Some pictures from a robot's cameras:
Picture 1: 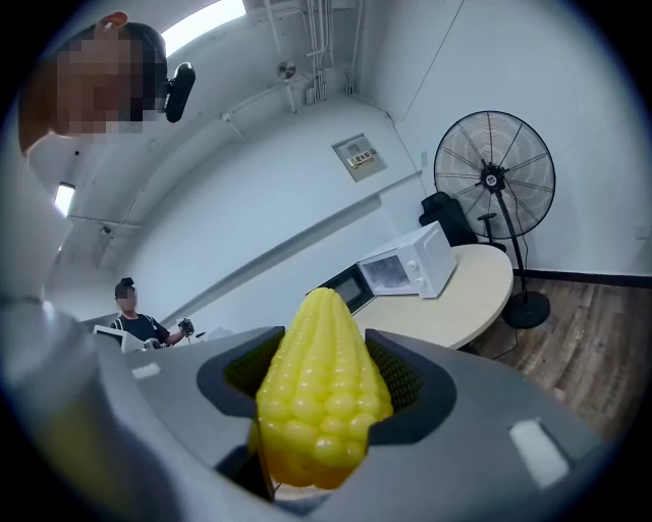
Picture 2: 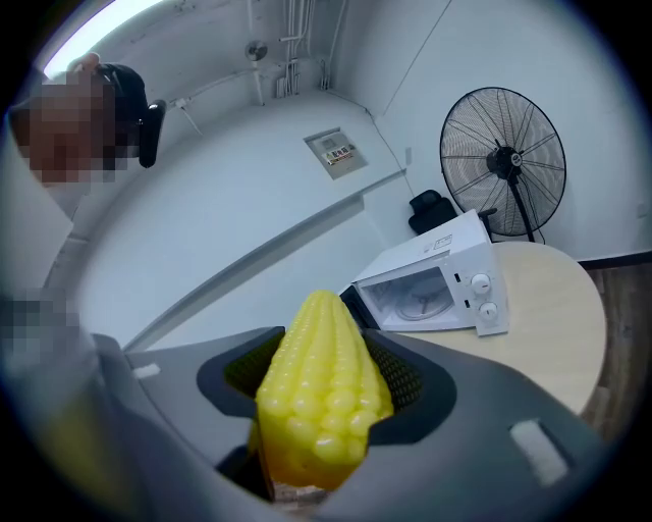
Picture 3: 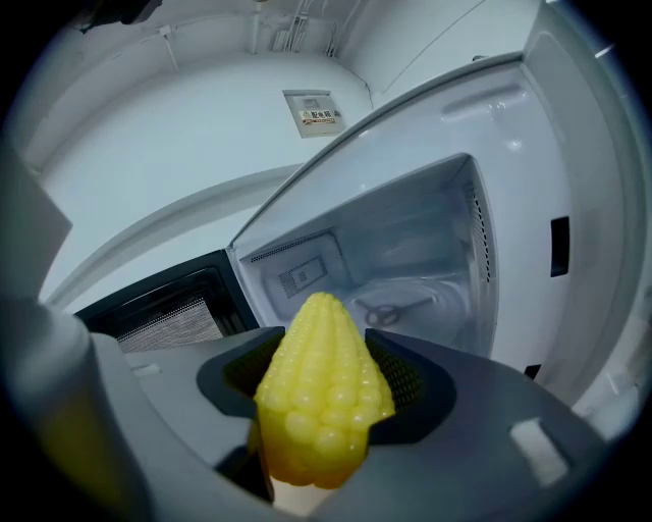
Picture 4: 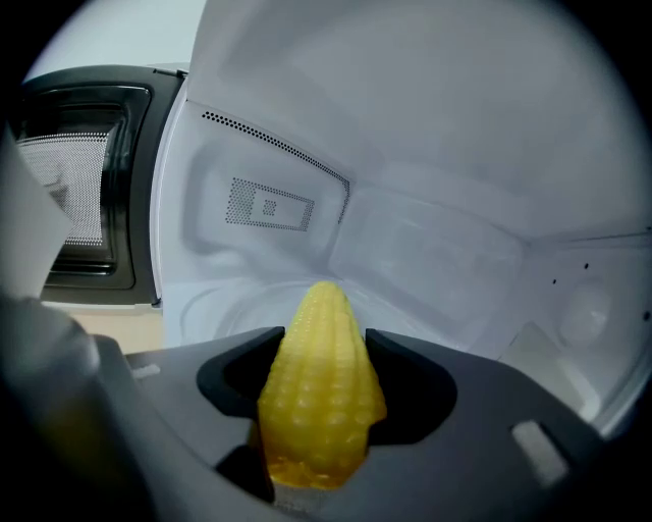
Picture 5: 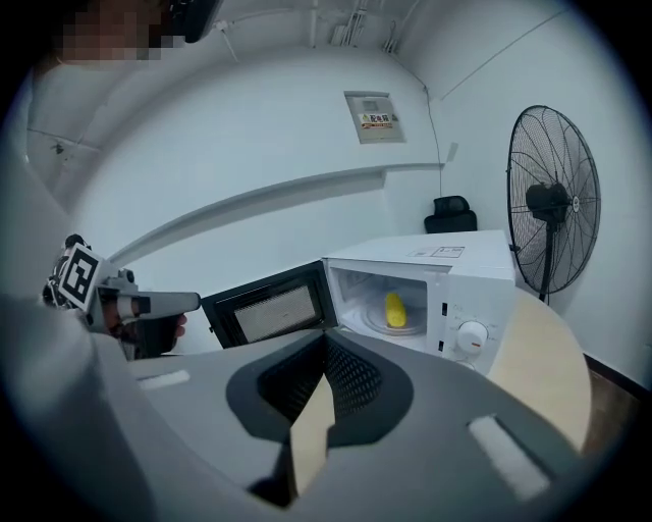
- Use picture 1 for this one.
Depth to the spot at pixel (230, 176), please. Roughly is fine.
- I'd estimate 1.6 meters.
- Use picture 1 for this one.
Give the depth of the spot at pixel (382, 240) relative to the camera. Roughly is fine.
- Roughly 1.7 meters.
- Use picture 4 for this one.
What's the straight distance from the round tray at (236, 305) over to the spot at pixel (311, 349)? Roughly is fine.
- approx 0.1 meters
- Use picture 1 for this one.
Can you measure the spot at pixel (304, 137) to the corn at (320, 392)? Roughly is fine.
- About 2.2 meters apart.
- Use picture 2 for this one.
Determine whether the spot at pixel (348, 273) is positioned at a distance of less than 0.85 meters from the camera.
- no
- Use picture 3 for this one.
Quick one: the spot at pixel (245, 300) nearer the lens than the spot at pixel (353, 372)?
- no
